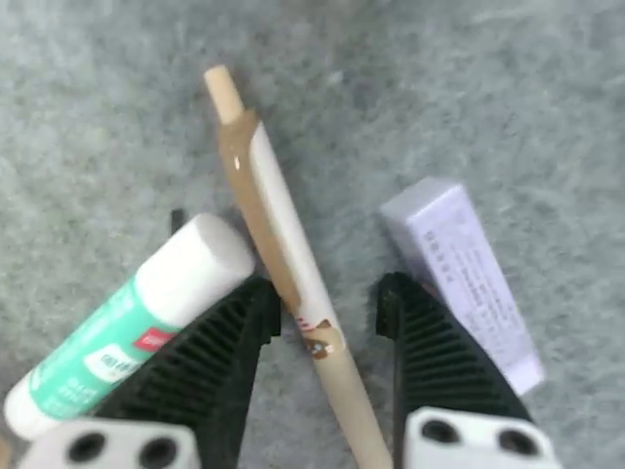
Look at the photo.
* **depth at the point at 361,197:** 13.7 centimeters.
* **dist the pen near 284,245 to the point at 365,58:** 5.7 centimeters.
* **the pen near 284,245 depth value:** 12.4 centimeters.
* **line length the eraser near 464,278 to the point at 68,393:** 12.2 centimeters.
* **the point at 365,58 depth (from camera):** 12.3 centimeters.
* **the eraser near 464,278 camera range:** 12.3 centimeters.
